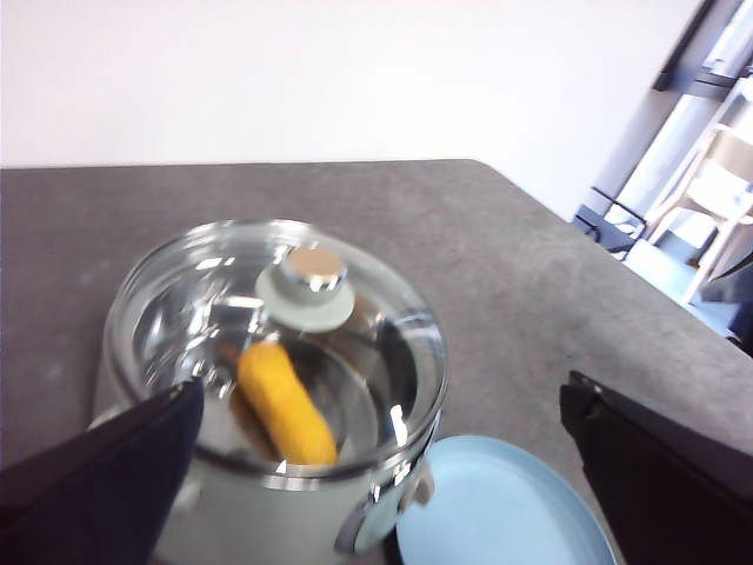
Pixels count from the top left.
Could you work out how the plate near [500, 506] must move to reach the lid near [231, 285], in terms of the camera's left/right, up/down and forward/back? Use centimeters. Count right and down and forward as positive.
(-23.0, -19.9, -4.5)

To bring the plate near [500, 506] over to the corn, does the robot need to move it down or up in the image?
up

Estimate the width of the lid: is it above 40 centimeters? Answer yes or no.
No

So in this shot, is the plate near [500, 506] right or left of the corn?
right

